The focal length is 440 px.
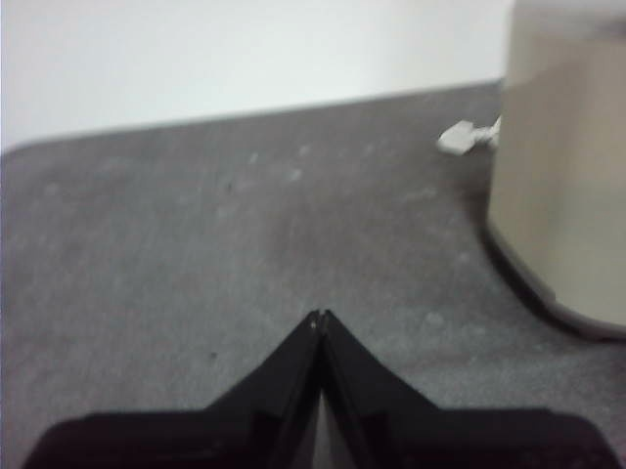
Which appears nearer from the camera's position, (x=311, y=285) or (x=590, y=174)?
(x=590, y=174)

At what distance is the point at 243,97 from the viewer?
27.93 inches

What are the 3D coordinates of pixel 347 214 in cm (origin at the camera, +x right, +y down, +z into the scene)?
(2.6, -2.0, 42.1)

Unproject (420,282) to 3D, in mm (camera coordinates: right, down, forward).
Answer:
(73, 35, 327)

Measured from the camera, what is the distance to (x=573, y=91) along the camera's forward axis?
212 millimetres

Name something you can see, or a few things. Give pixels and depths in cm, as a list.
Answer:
- small white scrap (469, 138): 50.9 cm

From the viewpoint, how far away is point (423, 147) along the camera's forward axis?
1.783 ft

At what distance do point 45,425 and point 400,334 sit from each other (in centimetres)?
21.4

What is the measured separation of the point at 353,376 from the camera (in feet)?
0.298

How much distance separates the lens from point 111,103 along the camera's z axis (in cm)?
68.0

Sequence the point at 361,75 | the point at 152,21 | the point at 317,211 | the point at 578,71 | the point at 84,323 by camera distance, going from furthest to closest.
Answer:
the point at 361,75
the point at 152,21
the point at 317,211
the point at 84,323
the point at 578,71

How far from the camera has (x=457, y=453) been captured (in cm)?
5.2

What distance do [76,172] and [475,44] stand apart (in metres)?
0.632

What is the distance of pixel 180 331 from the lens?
306 mm

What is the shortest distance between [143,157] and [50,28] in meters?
0.234

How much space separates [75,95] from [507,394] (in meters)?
0.696

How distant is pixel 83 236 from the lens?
426mm

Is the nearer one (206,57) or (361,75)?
(206,57)
